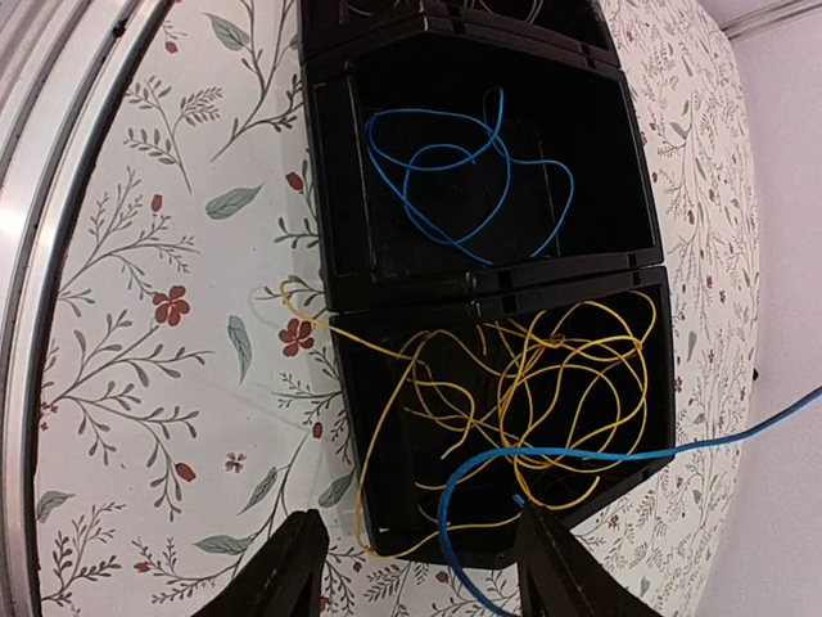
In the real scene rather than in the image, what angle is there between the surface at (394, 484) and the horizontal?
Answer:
About 44°
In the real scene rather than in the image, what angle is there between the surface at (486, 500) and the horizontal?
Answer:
About 89°
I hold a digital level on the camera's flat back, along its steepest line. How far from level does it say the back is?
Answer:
About 26°
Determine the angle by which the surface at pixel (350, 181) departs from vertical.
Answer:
About 54°
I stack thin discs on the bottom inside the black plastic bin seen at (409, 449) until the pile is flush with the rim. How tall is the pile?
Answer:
About 76 mm
